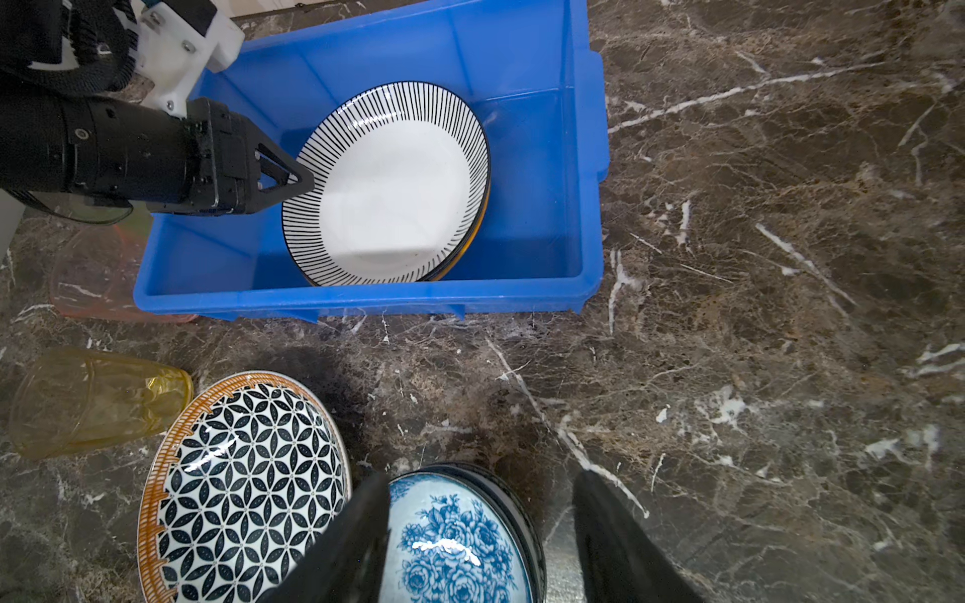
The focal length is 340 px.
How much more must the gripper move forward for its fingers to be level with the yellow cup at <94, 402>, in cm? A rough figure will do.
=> approximately 15 cm
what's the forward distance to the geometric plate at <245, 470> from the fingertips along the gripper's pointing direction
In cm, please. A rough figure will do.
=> approximately 15 cm
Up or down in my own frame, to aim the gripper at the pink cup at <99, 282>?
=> down
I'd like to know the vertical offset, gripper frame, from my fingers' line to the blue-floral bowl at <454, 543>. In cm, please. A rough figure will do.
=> down 15 cm
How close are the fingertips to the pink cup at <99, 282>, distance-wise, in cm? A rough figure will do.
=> approximately 40 cm
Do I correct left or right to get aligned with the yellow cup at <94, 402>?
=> left
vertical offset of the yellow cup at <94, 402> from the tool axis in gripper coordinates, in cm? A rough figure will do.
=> down 10 cm
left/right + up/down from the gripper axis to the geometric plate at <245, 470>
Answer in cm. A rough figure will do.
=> left 22 cm and down 19 cm
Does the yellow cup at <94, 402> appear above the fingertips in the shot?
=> yes
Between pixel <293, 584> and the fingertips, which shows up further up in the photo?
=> the fingertips
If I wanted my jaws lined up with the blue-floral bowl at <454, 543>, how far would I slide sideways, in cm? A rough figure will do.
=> left 2 cm
